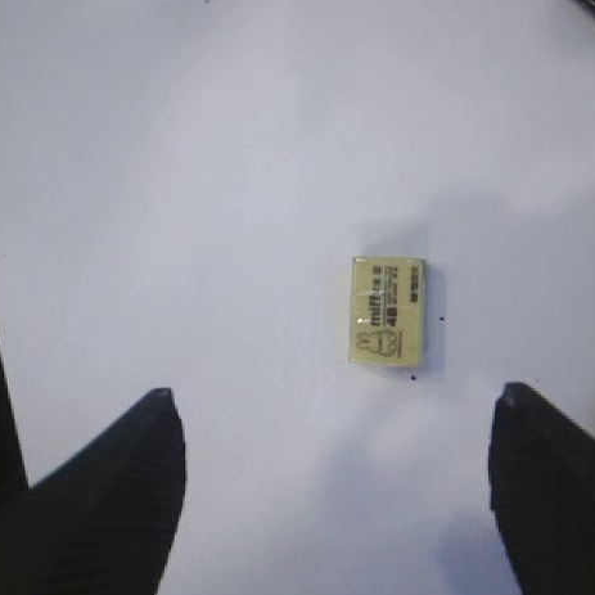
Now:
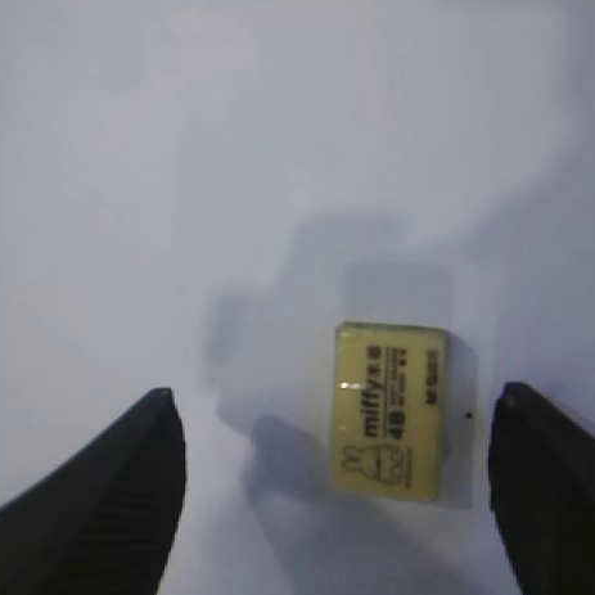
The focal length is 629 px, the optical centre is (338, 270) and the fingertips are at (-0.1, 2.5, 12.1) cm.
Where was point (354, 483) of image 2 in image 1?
[364, 356]
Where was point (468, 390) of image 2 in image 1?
[441, 300]
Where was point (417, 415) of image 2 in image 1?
[404, 309]
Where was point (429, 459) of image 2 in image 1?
[413, 338]
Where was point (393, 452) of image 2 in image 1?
[390, 335]
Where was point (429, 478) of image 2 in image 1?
[413, 351]
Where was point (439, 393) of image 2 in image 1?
[418, 295]
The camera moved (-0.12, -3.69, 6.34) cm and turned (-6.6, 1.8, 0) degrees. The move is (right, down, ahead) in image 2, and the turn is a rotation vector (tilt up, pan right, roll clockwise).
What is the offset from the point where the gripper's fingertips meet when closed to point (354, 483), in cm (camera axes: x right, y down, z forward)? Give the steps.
Same point in image 1: (364, 356)
Lens distortion: small
Corrected for the turn = (364, 356) rotated by (6.6, -1.8, 0) degrees = (344, 283)
Disparity in y = 283 - 483 = -200 px
Pixels from centre = 283 - 270 = 13 px
Depth = (focal length * move down - pixels from centre * move ahead) / disparity = (629 * (-3.69) - 13 * 6.34) / (-200) = (-2321.01 - 82.42) / (-200) = -2403.43 / (-200) = 12.0 cm
Right of the camera = (x - centre x) * depth / focal length = (354 - 338) * 12.0 / 629 = 0.3 cm
Down from the camera = (y - centre y) * depth / focal length = (483 - 270) * 12.0 / 629 = 4.1 cm
From the fingertips = (right, down, depth) - fingertips = (0.3, 4.1, 12.0) - (-0.1, 2.5, 12.1) = (0.4, 1.6, -0.1) cm
Is that point where the fingertips would close? maybe
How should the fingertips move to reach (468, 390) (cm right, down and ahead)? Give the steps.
Same point in image 1: (441, 300)
Lens distortion: small
Corrected for the turn = (441, 300) rotated by (6.6, -1.8, 0) degrees = (421, 227)
Disparity in y = 227 - 390 = -163 px
Pixels from centre = 227 - 270 = -43 px
Depth = (focal length * move down - pixels from centre * move ahead) / disparity = (629 * (-3.69) - (-43) * 6.34) / (-163) = (-2321.01 - (-272.62)) / (-163) = -2048.39 / (-163) = 12.6 cm
Right of the camera = (x - centre x) * depth / focal length = (468 - 338) * 12.6 / 629 = 2.6 cm
Down from the camera = (y - centre y) * depth / focal length = (390 - 270) * 12.6 / 629 = 2.4 cm
From the fingertips = (right, down, depth) - fingertips = (2.6, 2.4, 12.6) - (-0.1, 2.5, 12.1) = (2.7, -0.1, 0.5) cm
Is that point where the fingertips would close? maybe
